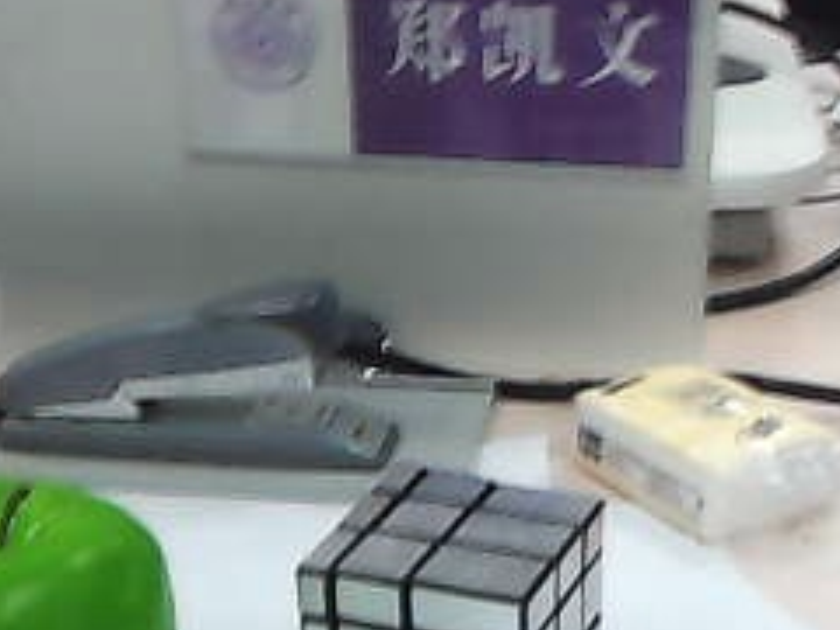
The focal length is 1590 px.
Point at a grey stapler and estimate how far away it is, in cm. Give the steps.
Pixel: (208, 383)
Endpoints: (194, 313), (194, 460)
Span in pixels = 460 - 313 = 147 px
Physical span ≈ 4.9 cm
Depth = focal length × physical span / span in pixels = 1590 × 4.9 / 147 = 53.0 cm
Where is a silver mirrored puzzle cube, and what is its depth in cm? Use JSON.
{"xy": [449, 603], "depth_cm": 35.5}
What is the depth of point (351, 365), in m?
0.590
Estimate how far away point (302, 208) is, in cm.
58.3
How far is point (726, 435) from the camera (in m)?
0.495
